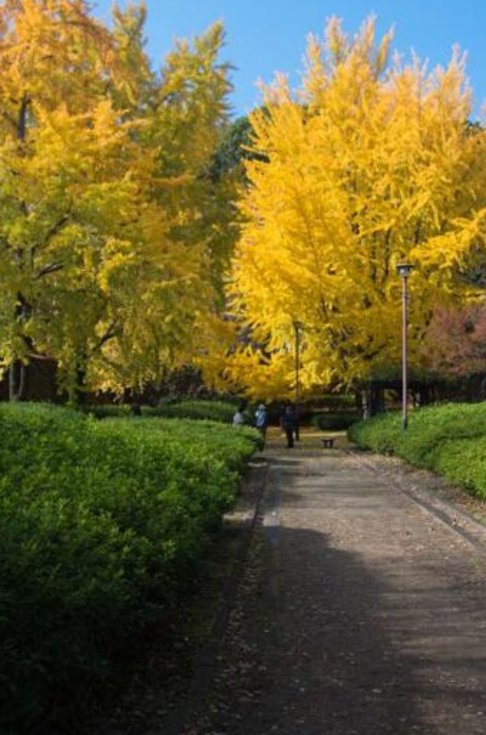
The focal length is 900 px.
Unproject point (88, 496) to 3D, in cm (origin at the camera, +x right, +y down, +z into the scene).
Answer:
(-81, 68, 480)

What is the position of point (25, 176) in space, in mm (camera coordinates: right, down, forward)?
(-3726, -3283, 15729)

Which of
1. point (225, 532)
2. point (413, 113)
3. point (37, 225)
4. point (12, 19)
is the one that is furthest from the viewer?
point (413, 113)

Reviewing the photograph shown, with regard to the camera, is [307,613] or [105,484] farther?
[307,613]

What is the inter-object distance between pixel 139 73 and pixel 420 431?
47.9 feet

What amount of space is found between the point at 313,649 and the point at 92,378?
1368 cm

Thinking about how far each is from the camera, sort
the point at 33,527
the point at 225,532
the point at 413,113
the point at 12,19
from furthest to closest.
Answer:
the point at 413,113 > the point at 12,19 > the point at 225,532 > the point at 33,527

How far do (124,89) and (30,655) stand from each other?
76.3 ft

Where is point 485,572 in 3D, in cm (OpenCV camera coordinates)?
(203, 171, 741)

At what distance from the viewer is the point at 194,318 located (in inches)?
744

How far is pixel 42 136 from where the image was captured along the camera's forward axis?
54.6 ft

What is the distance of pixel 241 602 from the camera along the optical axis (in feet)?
21.9

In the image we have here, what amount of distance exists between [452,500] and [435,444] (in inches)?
138

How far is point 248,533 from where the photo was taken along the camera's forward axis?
990 cm

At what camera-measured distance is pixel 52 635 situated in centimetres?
318

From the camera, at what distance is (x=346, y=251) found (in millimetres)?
24601

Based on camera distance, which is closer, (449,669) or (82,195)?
(449,669)

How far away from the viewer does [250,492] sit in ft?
47.1

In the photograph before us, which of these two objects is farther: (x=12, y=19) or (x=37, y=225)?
(x=12, y=19)

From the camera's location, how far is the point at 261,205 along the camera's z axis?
2510 cm

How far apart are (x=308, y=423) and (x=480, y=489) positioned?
26.1 meters

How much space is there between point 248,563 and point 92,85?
16.2 metres

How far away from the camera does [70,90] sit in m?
19.9
